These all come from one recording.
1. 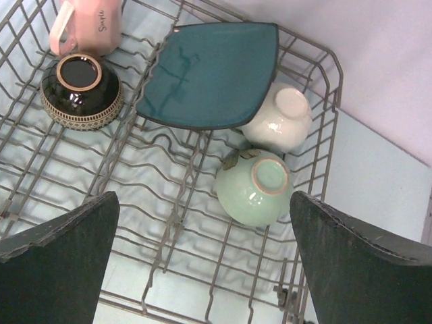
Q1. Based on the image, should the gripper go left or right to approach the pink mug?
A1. left

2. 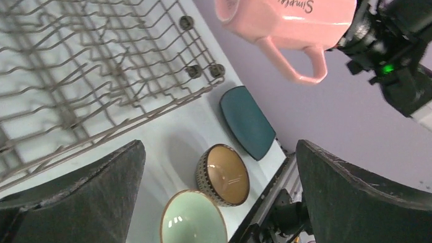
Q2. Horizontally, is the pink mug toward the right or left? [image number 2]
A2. right

